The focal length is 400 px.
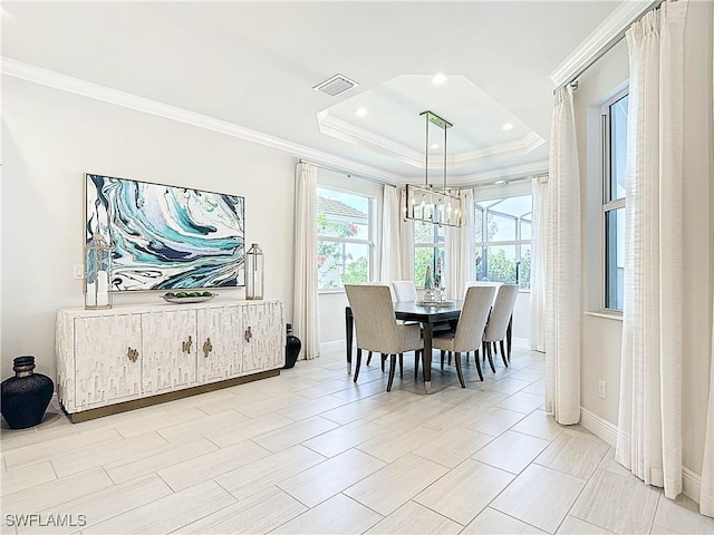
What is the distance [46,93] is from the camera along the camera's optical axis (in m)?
3.18

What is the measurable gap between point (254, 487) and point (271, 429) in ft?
2.53

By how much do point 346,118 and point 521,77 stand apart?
6.75ft

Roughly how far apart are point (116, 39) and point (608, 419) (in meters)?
4.21

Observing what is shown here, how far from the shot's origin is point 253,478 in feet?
7.07

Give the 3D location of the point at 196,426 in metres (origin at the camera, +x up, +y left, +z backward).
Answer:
(-1.17, 1.18, -2.91)

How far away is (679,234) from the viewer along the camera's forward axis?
6.54 feet

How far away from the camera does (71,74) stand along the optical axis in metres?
3.15

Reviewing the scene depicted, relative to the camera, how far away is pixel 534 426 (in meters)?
2.91

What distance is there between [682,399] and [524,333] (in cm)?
409

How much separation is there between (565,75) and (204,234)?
3.55m

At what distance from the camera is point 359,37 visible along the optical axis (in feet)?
8.66

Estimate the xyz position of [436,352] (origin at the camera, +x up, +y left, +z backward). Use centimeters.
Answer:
(-121, -113, -562)

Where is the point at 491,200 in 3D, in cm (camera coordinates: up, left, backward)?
(110, -220, -646)

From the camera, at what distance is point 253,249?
452 centimetres

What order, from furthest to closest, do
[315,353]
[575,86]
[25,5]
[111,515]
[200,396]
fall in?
1. [315,353]
2. [200,396]
3. [575,86]
4. [25,5]
5. [111,515]

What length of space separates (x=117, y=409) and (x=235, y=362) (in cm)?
106

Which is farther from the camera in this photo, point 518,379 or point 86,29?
point 518,379

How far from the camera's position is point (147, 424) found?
9.66 feet

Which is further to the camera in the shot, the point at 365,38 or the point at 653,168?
the point at 365,38

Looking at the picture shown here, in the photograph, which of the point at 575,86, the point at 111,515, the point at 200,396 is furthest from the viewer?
the point at 200,396

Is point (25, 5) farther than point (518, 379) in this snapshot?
No

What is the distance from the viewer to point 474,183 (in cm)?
649
